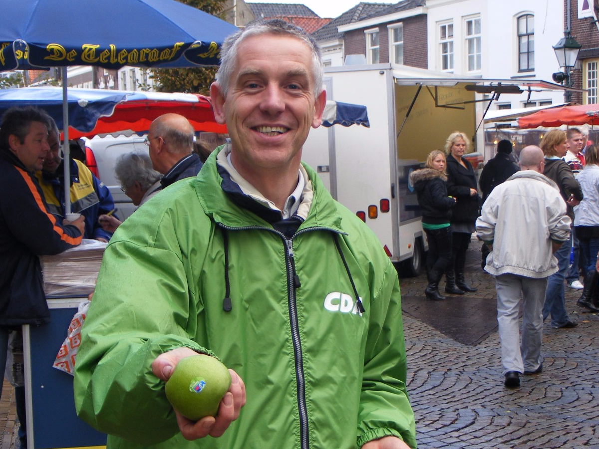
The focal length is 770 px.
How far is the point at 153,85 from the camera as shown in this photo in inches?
795

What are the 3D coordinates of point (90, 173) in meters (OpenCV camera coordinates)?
(-1.48, -0.36, 5.45)

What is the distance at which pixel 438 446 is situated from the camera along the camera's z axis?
4988 millimetres

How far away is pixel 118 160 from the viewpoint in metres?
5.40

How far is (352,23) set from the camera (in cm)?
3689

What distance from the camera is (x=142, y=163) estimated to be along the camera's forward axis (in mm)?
5209

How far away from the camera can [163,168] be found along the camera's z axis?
477 centimetres

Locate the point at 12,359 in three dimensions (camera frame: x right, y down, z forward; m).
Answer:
(-1.55, 0.73, 4.14)

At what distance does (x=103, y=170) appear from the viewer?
12713 millimetres

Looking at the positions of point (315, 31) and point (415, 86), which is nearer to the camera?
point (415, 86)

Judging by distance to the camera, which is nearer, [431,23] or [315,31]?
[431,23]

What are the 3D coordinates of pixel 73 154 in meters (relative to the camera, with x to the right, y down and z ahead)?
(-2.82, -0.87, 9.55)

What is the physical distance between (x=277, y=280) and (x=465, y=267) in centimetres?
1127

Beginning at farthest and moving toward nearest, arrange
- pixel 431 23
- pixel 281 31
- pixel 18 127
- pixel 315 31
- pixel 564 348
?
pixel 315 31
pixel 431 23
pixel 564 348
pixel 18 127
pixel 281 31

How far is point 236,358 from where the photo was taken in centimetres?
157

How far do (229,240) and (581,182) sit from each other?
318 inches

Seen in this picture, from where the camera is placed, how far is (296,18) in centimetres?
4963

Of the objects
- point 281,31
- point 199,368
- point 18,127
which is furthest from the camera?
point 18,127

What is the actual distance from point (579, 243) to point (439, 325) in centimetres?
233

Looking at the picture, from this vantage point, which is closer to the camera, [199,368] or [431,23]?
[199,368]

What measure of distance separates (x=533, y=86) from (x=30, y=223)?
35.9 ft

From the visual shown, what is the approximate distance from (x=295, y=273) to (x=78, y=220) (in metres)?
2.90

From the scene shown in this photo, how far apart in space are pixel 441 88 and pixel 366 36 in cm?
2520
